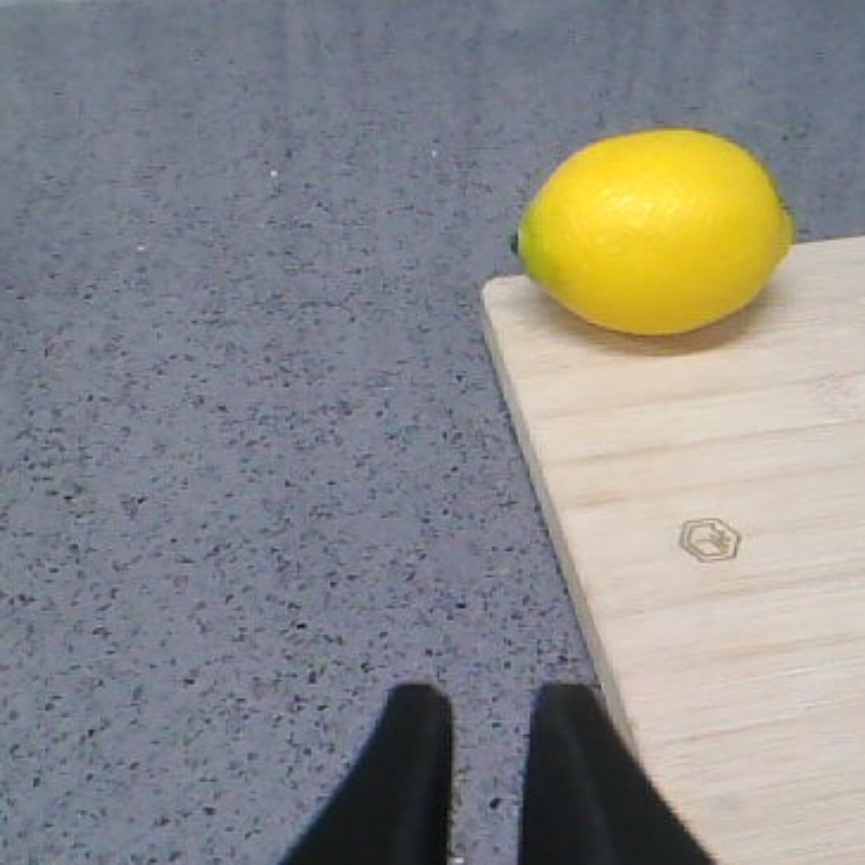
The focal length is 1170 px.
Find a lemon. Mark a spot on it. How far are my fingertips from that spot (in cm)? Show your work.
Where the fingertips would meet: pixel (489, 767), depth ≈ 11.6 cm
Lemon: pixel (659, 231), depth ≈ 35.7 cm
Forward = object depth − fingertip depth = 35.7 − 11.6 = 24.1 cm
Right of the fingertips ≈ 5.1 cm
Down from the fingertips ≈ -9.5 cm
Straight-line distance = √(forward² + right² + down²) = √(24.1² + 5.1² + (-9.5)²) = 26.4 cm
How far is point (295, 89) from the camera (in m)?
0.575
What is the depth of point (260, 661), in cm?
32.0
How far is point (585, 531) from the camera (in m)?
0.332
